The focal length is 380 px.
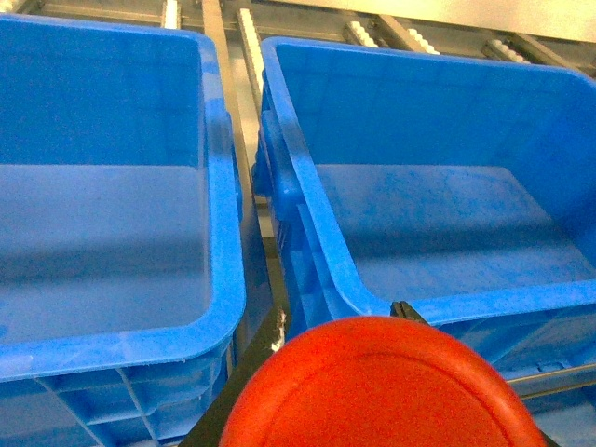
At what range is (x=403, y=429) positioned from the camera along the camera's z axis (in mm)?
61

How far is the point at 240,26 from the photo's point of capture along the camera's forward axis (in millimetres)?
843

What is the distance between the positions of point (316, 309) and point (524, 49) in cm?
118.8

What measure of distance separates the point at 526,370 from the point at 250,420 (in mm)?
361

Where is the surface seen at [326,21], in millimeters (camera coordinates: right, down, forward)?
(48, -554, 966)

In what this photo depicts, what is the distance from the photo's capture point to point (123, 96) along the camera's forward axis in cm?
37.2

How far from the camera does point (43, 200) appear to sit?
38.9 cm

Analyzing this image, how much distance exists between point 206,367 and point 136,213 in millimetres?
264

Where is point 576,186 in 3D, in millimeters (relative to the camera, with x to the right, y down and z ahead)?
(352, -66, 492)

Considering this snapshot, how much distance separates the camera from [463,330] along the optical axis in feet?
0.699

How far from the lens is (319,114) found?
439 mm

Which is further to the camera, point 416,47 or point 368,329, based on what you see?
point 416,47

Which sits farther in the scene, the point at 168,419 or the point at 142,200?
the point at 142,200

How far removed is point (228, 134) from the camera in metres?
0.258

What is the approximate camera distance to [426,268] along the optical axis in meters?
0.430

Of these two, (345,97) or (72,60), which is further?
(345,97)

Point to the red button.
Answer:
(382, 391)

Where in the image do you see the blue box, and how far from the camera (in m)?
[308,196], 0.225 m

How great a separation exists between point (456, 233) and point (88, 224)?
423mm
